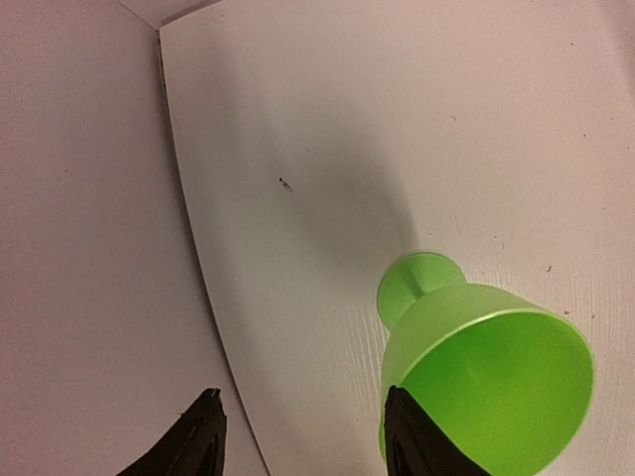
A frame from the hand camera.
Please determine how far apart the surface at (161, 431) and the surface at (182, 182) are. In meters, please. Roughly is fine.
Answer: 0.20 meters
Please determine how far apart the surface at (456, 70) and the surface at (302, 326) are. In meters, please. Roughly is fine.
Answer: 0.25 meters
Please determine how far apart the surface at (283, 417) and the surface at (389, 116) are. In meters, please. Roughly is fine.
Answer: 0.28 meters
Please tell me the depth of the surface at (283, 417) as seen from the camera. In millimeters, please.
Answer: 283 millimeters
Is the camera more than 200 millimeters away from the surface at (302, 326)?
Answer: yes
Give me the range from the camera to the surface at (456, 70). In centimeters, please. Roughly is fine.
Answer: 24 centimeters
